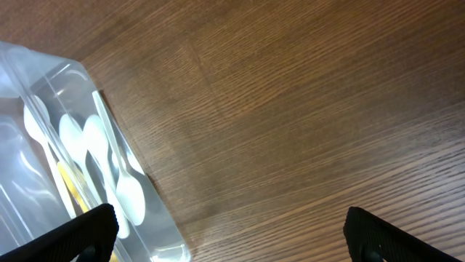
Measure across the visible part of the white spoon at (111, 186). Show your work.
Physical size ≈ 15.7 cm
Edge pixels: (87, 118), (128, 234)
Apparent size = √((128 - 87)² + (234 - 118)²) = 123 px
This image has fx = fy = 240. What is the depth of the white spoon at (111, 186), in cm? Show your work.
Distance = focal length × physical size / apparent size = 240 × 15.7 / 123 = 30.6 cm
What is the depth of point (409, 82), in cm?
22.2
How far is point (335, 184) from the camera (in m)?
0.248
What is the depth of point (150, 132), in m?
0.280
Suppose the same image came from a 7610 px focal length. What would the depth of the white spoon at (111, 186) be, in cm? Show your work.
Distance = focal length × physical size / apparent size = 7610 × 15.7 / 123 = 971.4 cm
